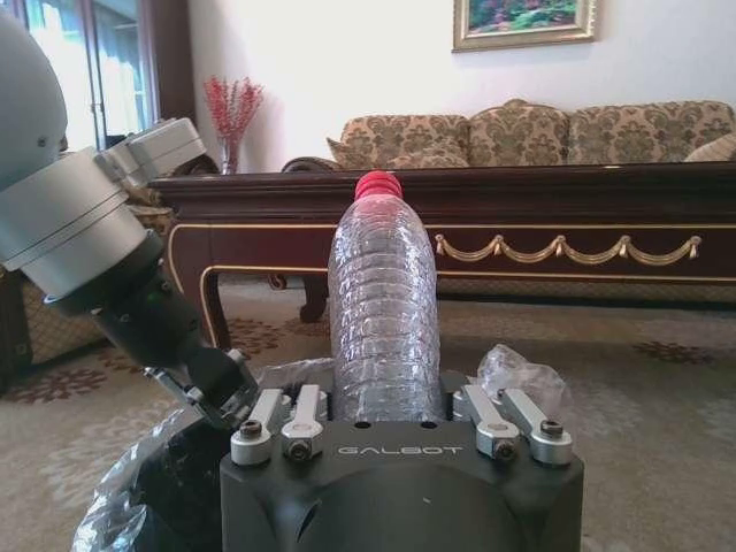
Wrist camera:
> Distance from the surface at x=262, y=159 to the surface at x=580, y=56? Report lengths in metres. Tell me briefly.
roughly 2.09 metres
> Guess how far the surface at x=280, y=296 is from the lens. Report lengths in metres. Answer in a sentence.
Its depth is about 2.22 metres.
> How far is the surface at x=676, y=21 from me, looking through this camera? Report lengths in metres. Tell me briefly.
Looks like 2.44 metres.
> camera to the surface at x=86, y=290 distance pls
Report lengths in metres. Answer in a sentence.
Its depth is about 0.25 metres.
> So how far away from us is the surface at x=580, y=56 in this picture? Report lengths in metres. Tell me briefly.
Maybe 2.59 metres.
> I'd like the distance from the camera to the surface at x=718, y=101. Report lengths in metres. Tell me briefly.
Around 2.45 metres.
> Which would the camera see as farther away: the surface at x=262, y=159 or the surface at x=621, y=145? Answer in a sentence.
The surface at x=262, y=159 is the more distant one.
